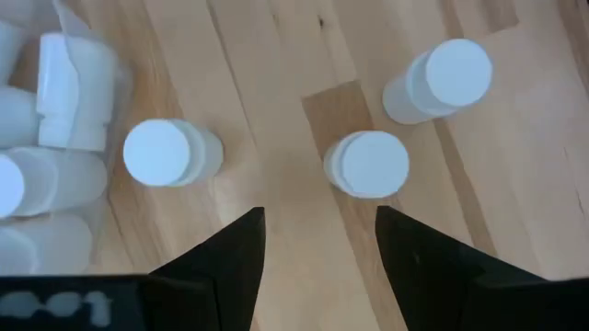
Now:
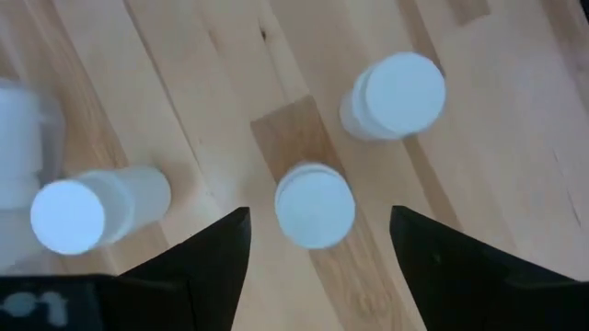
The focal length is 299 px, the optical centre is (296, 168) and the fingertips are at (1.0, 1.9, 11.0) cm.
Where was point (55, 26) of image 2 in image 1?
out of view
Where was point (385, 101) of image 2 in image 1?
[441, 77]
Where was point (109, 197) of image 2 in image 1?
[191, 140]
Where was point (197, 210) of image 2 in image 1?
[246, 174]
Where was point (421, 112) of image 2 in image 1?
[470, 89]
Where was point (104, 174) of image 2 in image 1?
[183, 122]
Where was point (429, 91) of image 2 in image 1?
[477, 74]
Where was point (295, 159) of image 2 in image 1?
[339, 135]
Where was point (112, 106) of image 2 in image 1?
[178, 70]
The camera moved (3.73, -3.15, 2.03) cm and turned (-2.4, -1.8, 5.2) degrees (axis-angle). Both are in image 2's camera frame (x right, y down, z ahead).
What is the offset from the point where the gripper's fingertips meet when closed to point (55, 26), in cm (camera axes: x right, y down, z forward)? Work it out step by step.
In image 1: out of view, so can't triangulate
Estimated depth ≈ 20.1 cm
Right of the camera ≈ -16.4 cm
Down from the camera ≈ -9.7 cm
Offset = (right, down, depth) - fingertips = (-16.4, -9.7, 20.1) - (1.0, 1.9, 11.0) = (-17.4, -11.6, 9.1) cm
Is that point where the fingertips would close? no
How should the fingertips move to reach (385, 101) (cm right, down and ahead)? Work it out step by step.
In image 1: (441, 77)
Lens distortion: small
With the camera's turn undone = (441, 77) rotated by (2.4, 1.8, -5.2) degrees = (445, 48)
Shift in x = 445 - 385 = 60 px
Pixels from centre = 445 - 296 = 149 px
Depth = (focal length × move right - pixels from centre × move ahead) / shift = (299 × 3.73 - 149 × 2.03) / 60 = (1115.27 - 302.47) / 60 = 812.8 / 60 = 13.5 cm
Right of the camera = (x - centre x) × depth / focal length = (385 - 296) × 13.5 / 299 = 4.0 cm
Down from the camera = (y - centre y) × depth / focal length = (101 - 168) × 13.5 / 299 = -3.0 cm
Offset = (right, down, depth) - fingertips = (4.0, -3.0, 13.5) - (1.0, 1.9, 11.0) = (3.0, -4.9, 2.5) cm
Is that point where the fingertips would close? no
